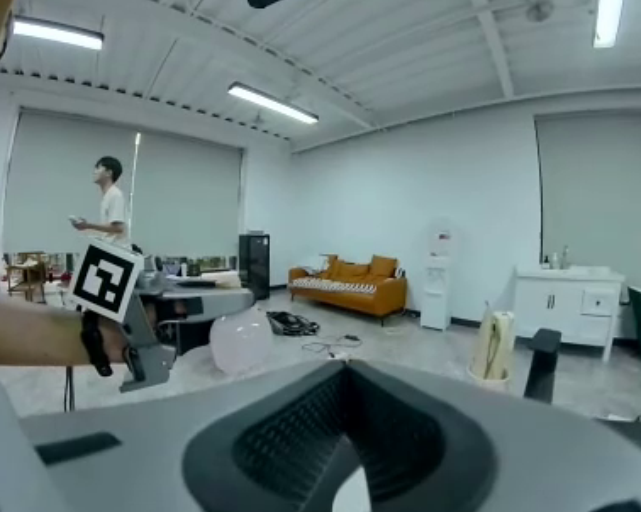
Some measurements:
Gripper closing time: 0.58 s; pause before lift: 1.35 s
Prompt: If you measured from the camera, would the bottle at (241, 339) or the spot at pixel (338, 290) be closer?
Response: bottle at (241, 339)

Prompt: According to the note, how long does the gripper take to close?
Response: The gripper takes 0.58 s to close.

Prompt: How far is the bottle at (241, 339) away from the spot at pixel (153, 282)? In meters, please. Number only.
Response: 0.12

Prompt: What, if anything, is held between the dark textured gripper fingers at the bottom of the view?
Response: Nothing, it's empty

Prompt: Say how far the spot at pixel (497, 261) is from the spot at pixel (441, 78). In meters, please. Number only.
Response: 2.10

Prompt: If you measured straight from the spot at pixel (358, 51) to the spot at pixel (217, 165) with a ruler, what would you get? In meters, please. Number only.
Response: 2.84

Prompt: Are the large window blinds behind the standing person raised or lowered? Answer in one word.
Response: Lowered

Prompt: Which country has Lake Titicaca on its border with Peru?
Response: Bolivia

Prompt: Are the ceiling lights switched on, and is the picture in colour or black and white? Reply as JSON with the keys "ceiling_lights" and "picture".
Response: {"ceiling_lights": "on", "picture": "colour"}

